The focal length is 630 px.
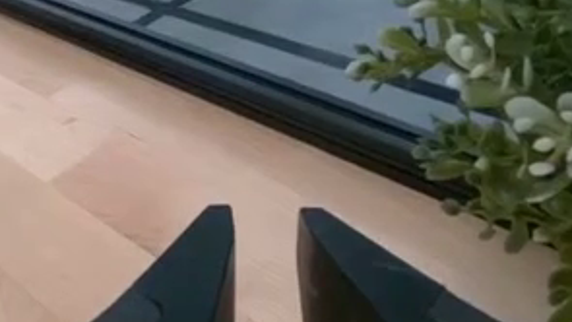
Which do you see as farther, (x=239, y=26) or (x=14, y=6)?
(x=239, y=26)

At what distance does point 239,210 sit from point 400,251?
2.84 inches

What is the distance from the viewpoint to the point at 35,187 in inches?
11.85

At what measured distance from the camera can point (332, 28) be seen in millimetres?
2457

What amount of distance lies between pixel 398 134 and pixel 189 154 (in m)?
0.10

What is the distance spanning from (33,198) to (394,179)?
174mm

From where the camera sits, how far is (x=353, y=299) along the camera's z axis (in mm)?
78

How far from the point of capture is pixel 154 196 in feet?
0.97

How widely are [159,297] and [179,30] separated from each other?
252.8cm

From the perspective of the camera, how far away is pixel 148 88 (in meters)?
0.37

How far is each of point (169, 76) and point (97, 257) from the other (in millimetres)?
147

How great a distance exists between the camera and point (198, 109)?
35.0 centimetres

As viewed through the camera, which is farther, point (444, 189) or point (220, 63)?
point (220, 63)

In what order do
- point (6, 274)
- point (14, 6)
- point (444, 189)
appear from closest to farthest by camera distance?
point (6, 274)
point (444, 189)
point (14, 6)

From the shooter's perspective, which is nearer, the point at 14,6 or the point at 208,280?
the point at 208,280

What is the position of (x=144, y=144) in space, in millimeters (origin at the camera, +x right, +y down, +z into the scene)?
(-76, -9, 326)

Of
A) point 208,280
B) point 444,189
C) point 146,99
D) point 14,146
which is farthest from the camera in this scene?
point 146,99

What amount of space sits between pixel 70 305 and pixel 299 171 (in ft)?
0.41

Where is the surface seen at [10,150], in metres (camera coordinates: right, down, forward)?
(-0.151, -0.006, 0.326)

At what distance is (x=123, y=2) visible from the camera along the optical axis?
2.75 metres

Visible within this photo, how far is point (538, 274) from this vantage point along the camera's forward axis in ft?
0.85

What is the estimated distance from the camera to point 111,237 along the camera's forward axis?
0.901 feet

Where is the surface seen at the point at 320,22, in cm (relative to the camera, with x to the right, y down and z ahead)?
(12.8, -54.7, 248.8)
